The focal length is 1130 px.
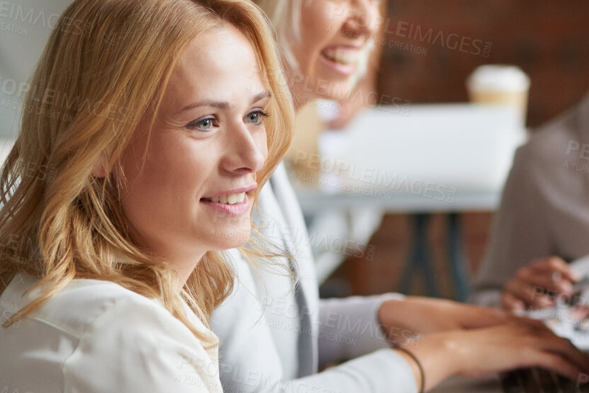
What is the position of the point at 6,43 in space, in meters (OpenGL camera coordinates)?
(-0.63, 0.33, -2.49)

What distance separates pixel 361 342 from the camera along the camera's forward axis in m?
1.57

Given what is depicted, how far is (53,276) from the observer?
947 mm

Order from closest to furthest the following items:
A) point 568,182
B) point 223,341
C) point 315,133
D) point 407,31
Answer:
point 223,341, point 568,182, point 315,133, point 407,31

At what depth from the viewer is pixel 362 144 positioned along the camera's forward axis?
8.56ft

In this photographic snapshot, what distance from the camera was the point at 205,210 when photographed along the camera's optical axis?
41.2 inches

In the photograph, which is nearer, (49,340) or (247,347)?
(49,340)

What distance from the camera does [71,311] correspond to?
0.92 meters

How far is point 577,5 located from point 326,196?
6.40ft

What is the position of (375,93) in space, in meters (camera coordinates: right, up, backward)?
(0.25, 0.32, -3.49)

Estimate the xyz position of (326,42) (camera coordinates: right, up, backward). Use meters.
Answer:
(0.04, 0.21, -1.54)

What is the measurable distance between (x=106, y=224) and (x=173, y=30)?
18 cm

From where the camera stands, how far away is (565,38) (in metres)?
4.13

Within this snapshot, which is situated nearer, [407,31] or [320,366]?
[320,366]

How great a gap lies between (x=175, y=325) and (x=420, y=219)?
6.87 feet

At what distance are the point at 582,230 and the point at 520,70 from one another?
229 centimetres

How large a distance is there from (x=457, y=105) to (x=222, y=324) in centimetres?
301

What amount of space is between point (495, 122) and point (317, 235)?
0.55 m

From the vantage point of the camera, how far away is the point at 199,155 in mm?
1025

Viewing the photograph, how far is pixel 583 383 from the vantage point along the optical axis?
1348 mm

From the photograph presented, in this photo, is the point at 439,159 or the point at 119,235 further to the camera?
the point at 439,159

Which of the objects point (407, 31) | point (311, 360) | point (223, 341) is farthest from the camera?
point (407, 31)

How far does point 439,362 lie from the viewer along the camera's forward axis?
1.34 meters
